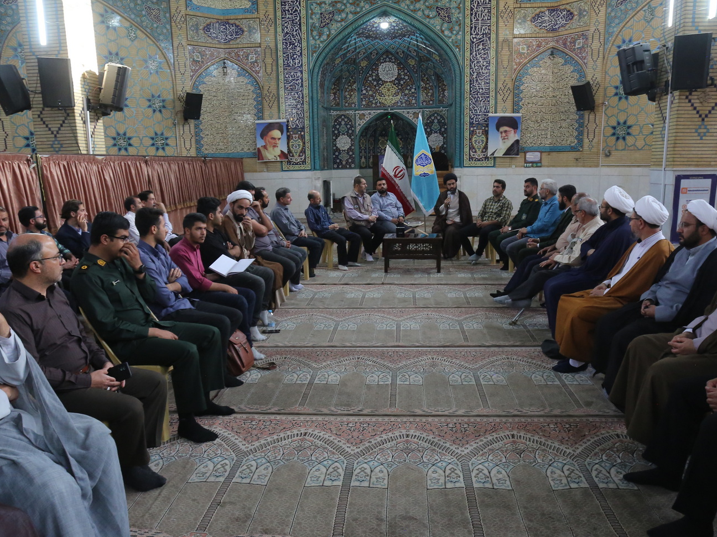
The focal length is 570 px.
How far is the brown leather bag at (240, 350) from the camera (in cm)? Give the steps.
Edge pixels: (235, 330), (243, 374)
Real span ≈ 28.0 cm
Span in pixels = √((243 − 235)² + (374 − 330)²) = 45 px
Distance from the camera = focal length × real span / span in pixels = 570 × 28.0 / 45 = 354.7 cm
